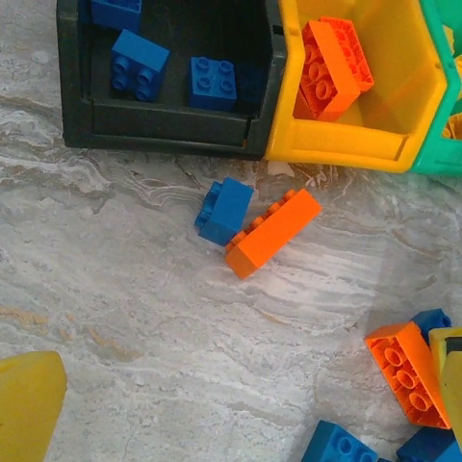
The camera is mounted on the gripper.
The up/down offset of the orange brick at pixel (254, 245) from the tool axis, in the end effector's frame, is 3 cm down.
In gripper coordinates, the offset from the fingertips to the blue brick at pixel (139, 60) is 7 cm left, 7 cm up and 19 cm forward.
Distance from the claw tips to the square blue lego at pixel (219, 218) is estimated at 14 cm.
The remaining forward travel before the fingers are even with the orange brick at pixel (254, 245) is 13 cm.
